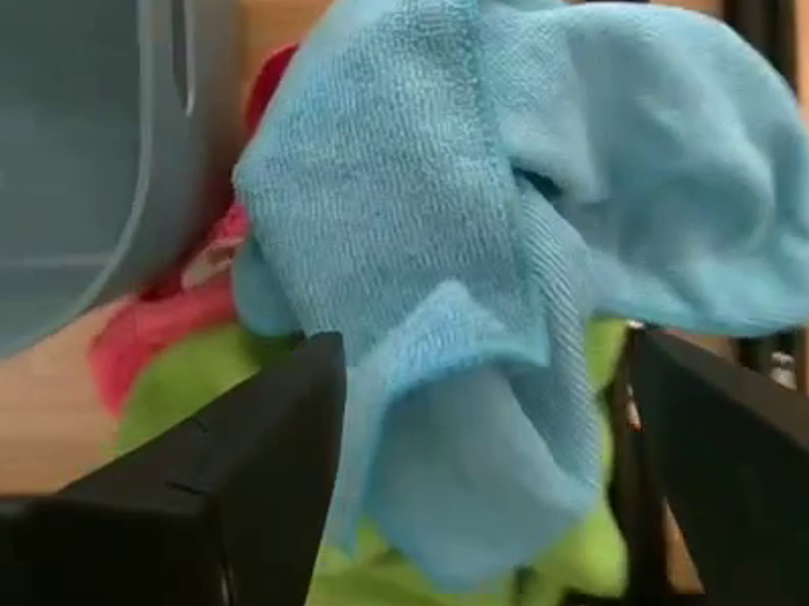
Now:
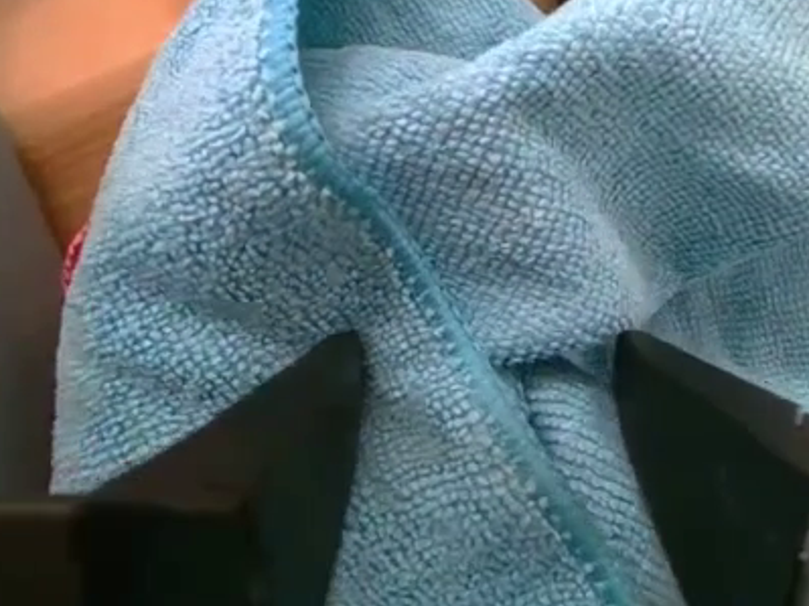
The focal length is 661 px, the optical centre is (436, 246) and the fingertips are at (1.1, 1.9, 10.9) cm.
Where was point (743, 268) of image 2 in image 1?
[644, 194]
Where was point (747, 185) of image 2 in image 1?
[659, 128]
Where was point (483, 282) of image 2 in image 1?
[519, 114]
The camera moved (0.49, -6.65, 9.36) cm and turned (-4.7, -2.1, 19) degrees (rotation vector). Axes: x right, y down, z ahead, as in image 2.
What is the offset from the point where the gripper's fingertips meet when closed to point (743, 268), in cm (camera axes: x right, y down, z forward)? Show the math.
In image 1: (644, 194)
Lens distortion: small
Corrected for the turn = (644, 194) rotated by (4.7, 2.1, -19) degrees = (635, 68)
Disparity in y = 68 - 268 = -200 px
Pixels from centre = 68 - 246 = -178 px
Depth = (focal length · move down - pixels from centre · move ahead) / disparity = (661 · (-6.65) - (-178) · 9.36) / (-200) = (-4395.65 - (-1666.08)) / (-200) = -2729.57 / (-200) = 13.6 cm
Right of the camera = (x - centre x) · depth / focal length = (743 - 436) · 13.6 / 661 = 6.3 cm
Down from the camera = (y - centre y) · depth / focal length = (268 - 246) · 13.6 / 661 = 0.5 cm
From the fingertips = (right, down, depth) - fingertips = (6.3, 0.5, 13.6) - (1.1, 1.9, 10.9) = (5.2, -1.4, 2.7) cm
Would the fingertips close on that exact spot? no
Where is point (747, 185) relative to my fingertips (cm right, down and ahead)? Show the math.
In image 1: (659, 128)
Lens distortion: small
Corrected for the turn = (659, 128) rotated by (4.7, 2.1, -19) degrees = (630, -3)
Disparity in y = -3 - 185 = -188 px
Pixels from centre = -3 - 246 = -249 px
Depth = (focal length · move down - pixels from centre · move ahead) / disparity = (661 · (-6.65) - (-249) · 9.36) / (-188) = (-4395.65 - (-2330.64)) / (-188) = -2065.01 / (-188) = 11.0 cm
Right of the camera = (x - centre x) · depth / focal length = (747 - 436) · 11.0 / 661 = 5.2 cm
Down from the camera = (y - centre y) · depth / focal length = (185 - 246) · 11.0 / 661 = -1.0 cm
From the fingertips = (right, down, depth) - fingertips = (5.2, -1.0, 11.0) - (1.1, 1.9, 10.9) = (4.1, -2.9, 0.1) cm
Would the fingertips close on that exact spot? no
